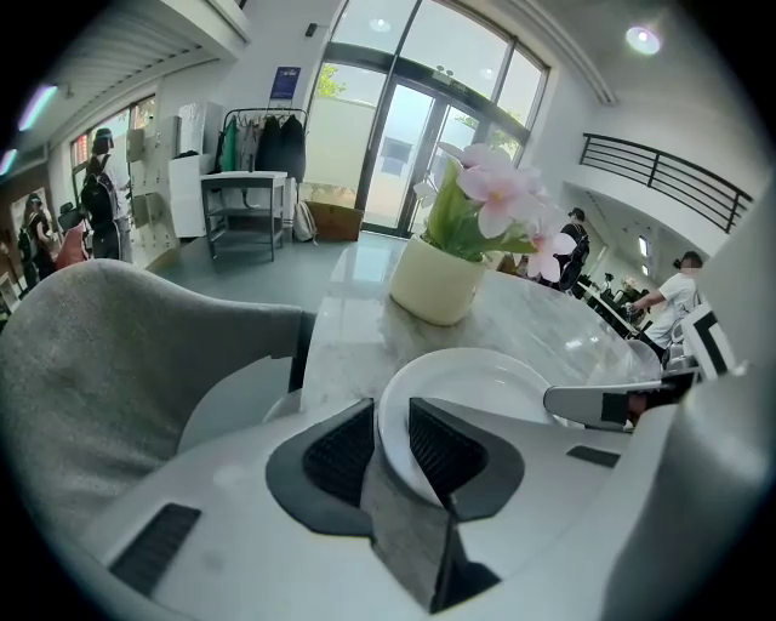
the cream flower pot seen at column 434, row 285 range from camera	7 in.
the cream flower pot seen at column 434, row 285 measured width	3 in.
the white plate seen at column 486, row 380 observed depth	5 in.
